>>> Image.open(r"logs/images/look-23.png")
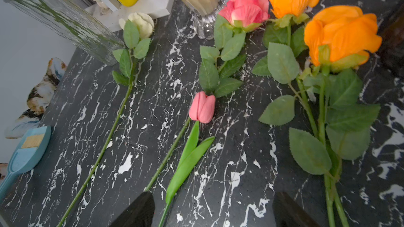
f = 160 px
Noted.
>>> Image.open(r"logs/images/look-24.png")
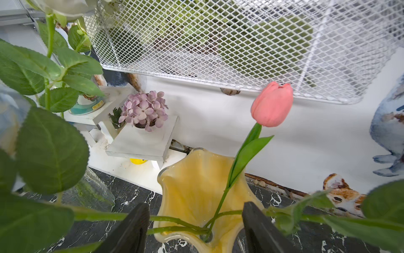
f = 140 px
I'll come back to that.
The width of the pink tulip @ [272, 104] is 31 millimeters.
